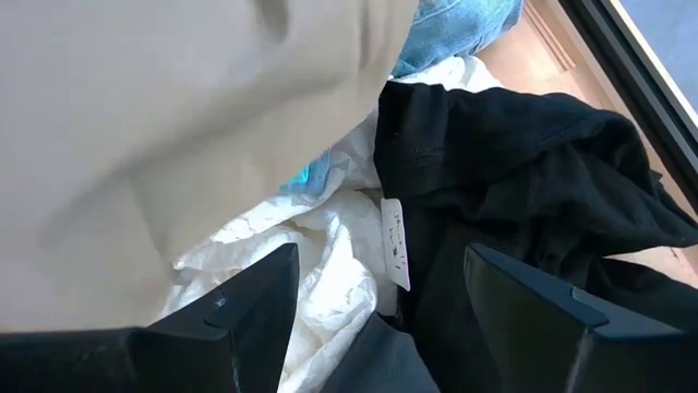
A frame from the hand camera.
Considering the charcoal garment @ (x=515, y=173) and the pale blue garment @ (x=456, y=25), which is farther from the gripper's fingertip position? Answer: The pale blue garment.
To be placed on the pale blue garment @ (x=456, y=25), does the white garment @ (x=331, y=223) have to go down or up in the frame? Answer: Up.
Lateral alignment with the white garment @ (x=331, y=223): which direction should the gripper move? Answer: Left.
